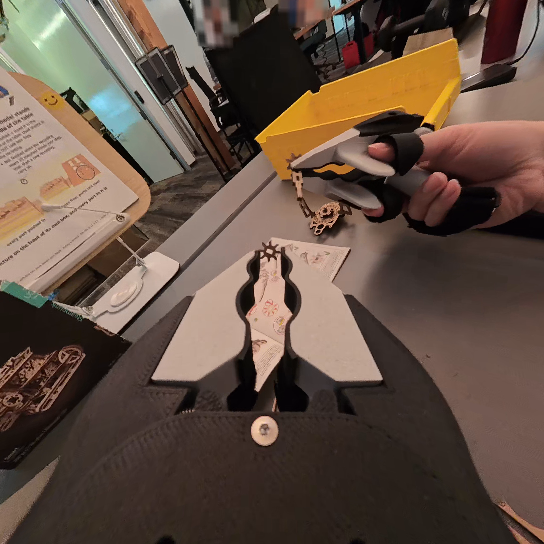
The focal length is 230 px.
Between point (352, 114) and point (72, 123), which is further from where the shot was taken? point (352, 114)
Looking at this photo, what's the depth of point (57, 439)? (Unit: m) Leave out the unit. 0.305
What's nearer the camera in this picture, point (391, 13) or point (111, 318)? point (111, 318)
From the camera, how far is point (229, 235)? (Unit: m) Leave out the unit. 0.465
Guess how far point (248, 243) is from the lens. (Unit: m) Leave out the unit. 0.418
